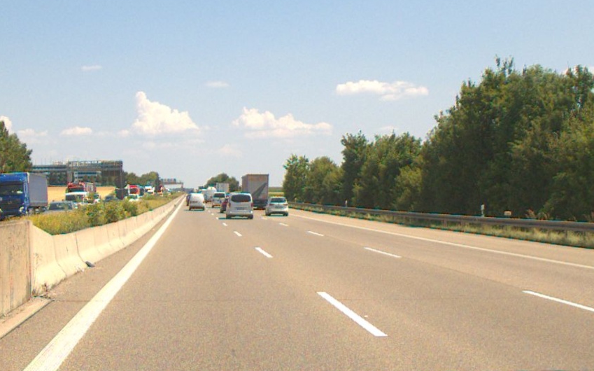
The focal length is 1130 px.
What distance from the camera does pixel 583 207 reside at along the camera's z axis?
49086 millimetres

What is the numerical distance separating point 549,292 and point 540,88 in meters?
43.3

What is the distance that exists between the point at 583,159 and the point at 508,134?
13.0 meters

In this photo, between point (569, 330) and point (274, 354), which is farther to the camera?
point (569, 330)

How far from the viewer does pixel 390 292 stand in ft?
63.6

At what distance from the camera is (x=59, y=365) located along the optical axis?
10.4m

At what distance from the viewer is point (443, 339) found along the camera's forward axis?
42.5 ft

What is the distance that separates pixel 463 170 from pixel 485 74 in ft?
18.7

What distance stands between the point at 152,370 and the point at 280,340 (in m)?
2.61

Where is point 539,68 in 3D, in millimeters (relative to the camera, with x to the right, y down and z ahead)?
(13207, -6092, 63196)

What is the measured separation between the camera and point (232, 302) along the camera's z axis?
17.3 meters

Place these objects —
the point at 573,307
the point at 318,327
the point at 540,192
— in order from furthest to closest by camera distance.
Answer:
the point at 540,192 → the point at 573,307 → the point at 318,327

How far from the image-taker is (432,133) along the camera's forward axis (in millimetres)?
80258

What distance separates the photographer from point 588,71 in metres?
56.1

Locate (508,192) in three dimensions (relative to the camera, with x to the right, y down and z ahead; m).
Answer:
(11.29, 0.37, 61.55)

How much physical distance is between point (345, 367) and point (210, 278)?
11.9 m

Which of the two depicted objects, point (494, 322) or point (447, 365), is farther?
point (494, 322)

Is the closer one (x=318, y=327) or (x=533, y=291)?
(x=318, y=327)

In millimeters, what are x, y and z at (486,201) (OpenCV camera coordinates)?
(10766, 852, 65451)

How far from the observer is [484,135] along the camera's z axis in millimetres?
67089

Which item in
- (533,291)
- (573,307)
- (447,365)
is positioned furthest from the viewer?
(533,291)

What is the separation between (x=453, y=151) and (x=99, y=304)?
57840mm

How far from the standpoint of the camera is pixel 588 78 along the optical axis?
5611 cm
